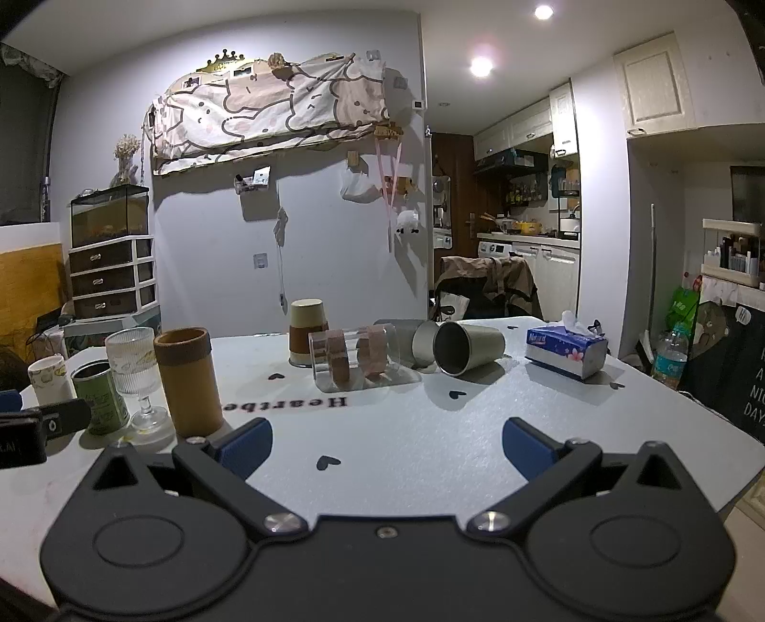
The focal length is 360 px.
Query: If the tall tan cylinder cup at (184, 350) rolls and bumps the tissue pack, does the tissue pack get pushed right or left as the camera sees it?
1: left
2: right
Result: 2: right
Query: If the column index for the tall tan cylinder cup at (184, 350) were accidentally copied from the tissue pack, would it be too small or too large, with columns numbered left to right?
1: too small
2: too large
Result: 2: too large
Query: Should the photographer's focus distance for the grey metal cup at (460, 346) be set farther or nearer compared with that for the tall tan cylinder cup at (184, 350)?
1: farther
2: nearer
Result: 1: farther
Query: Under the convention that brightness falls off with distance from the lens in a depth image, which object shows up more brightly, the grey metal cup at (460, 346) or the tall tan cylinder cup at (184, 350)?
1: the tall tan cylinder cup
2: the grey metal cup
Result: 1: the tall tan cylinder cup
